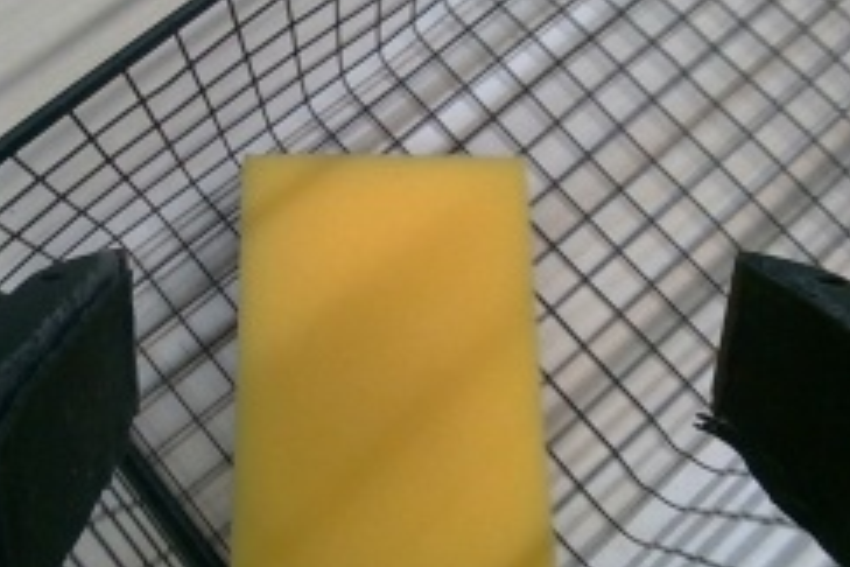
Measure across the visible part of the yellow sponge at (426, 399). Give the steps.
Physical size: about 6.6 cm
Endpoints: (239, 399), (540, 399)
Apparent size = 540 - 239 = 301 px
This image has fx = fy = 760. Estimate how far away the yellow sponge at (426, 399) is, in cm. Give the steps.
Depth = focal length * physical size / apparent size = 760 * 6.6 / 301 = 16.7 cm
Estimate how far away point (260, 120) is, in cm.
21.9
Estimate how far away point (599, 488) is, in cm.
19.6
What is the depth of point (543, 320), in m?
0.206
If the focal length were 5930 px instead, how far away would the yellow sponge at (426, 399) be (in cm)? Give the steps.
Depth = focal length * physical size / apparent size = 5930 * 6.6 / 301 = 130.0 cm
